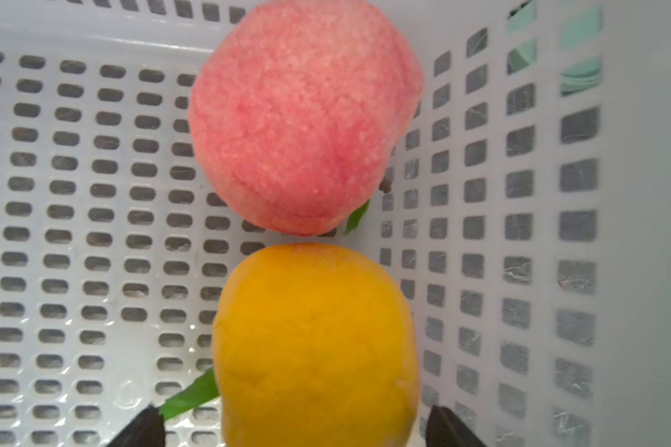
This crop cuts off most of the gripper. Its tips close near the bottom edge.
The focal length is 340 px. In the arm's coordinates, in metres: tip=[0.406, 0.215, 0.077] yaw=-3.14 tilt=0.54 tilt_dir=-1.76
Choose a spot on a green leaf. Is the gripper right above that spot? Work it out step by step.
Green leaf: at (190, 395)
Going straight down, the gripper lands at: (295, 430)
Gap right in the picture ≈ -0.036 m
Gap up in the picture ≈ -0.004 m
Picture right, in the arm's axes = (cos(yaw), sin(yaw)) = (cos(-3.14), sin(-3.14)) = (-1.000, -0.002)
Picture up, in the arm's axes = (-sin(yaw), cos(yaw)) = (0.002, -1.000)
Move = gap right × picture right + gap up × picture up = -0.036 × (-1.000, -0.002) + (-0.004) × (0.002, -1.000) = (0.036, 0.004) m
Target = tip + move = (0.406, 0.215) + (0.036, 0.004) = (0.442, 0.219) m
Length of the move = √(0.036² + 0.004²) = 0.036 m
Lined up (within 0.02 m)? 0.036 ≥ 0.02, so no
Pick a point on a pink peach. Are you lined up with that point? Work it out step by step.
Pink peach: at (304, 112)
Going straight down, the gripper lands at: (295, 430)
Gap right in the picture ≈ 0.000 m
Gap up in the picture ≈ 0.080 m
Picture right, in the arm's axes = (cos(yaw), sin(yaw)) = (cos(-3.14), sin(-3.14)) = (-1.000, -0.002)
Picture up, in the arm's axes = (-sin(yaw), cos(yaw)) = (0.002, -1.000)
Move = gap right × picture right + gap up × picture up = 0.000 × (-1.000, -0.002) + 0.080 × (0.002, -1.000) = (0.000, -0.080) m
Target = tip + move = (0.406, 0.215) + (0.000, -0.080) = (0.406, 0.135) m
Length of the move = √(0.000² + (-0.080)²) = 0.080 m
Lined up (within 0.02 m)? 0.080 ≥ 0.02, so no
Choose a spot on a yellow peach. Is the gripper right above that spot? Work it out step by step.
Yellow peach: at (315, 377)
Going straight down, the gripper lands at: (295, 430)
Gap right in the picture ≈ 0.004 m
Gap up in the picture ≈ 0.016 m
Picture right, in the arm's axes = (cos(yaw), sin(yaw)) = (cos(-3.14), sin(-3.14)) = (-1.000, -0.002)
Picture up, in the arm's axes = (-sin(yaw), cos(yaw)) = (0.002, -1.000)
Move = gap right × picture right + gap up × picture up = 0.004 × (-1.000, -0.002) + 0.016 × (0.002, -1.000) = (-0.004, -0.016) m
Target = tip + move = (0.406, 0.215) + (-0.004, -0.016) = (0.402, 0.199) m
Length of the move = √((-0.004)² + (-0.016)²) = 0.016 m
Lined up (within 0.02 m)? 0.016 < 0.02, so yes
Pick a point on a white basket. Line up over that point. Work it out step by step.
White basket: at (660, 202)
Going straight down, the gripper lands at: (295, 430)
Gap right in the picture ≈ 0.063 m
Gap up in the picture ≈ 0.055 m
Picture right, in the arm's axes = (cos(yaw), sin(yaw)) = (cos(-3.14), sin(-3.14)) = (-1.000, -0.002)
Picture up, in the arm's axes = (-sin(yaw), cos(yaw)) = (0.002, -1.000)
Move = gap right × picture right + gap up × picture up = 0.063 × (-1.000, -0.002) + 0.055 × (0.002, -1.000) = (-0.063, -0.055) m
Target = tip + move = (0.406, 0.215) + (-0.063, -0.055) = (0.343, 0.160) m
Length of the move = √((-0.063)² + (-0.055)²) = 0.084 m
Lined up before moving (within 0.02 m)? 0.084 ≥ 0.02, so no
